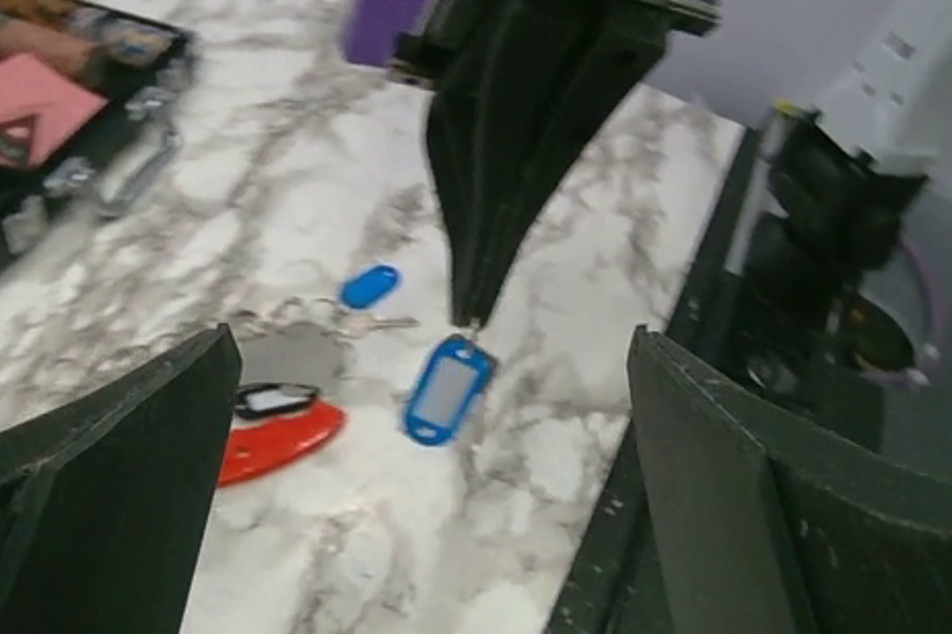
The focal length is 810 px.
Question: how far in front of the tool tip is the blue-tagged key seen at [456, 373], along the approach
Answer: approx. 7.4 cm

